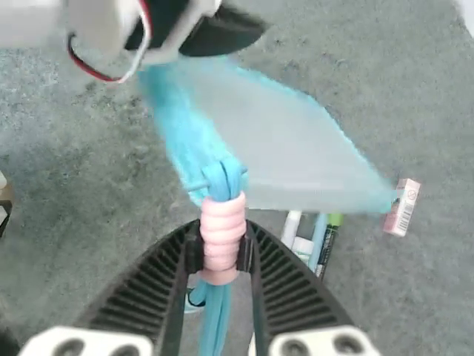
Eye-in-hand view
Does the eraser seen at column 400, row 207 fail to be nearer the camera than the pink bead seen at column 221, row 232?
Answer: Yes.
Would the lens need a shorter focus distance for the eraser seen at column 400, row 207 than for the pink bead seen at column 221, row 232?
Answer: No.
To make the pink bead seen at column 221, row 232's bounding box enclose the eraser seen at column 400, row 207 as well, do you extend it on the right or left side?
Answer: Right.
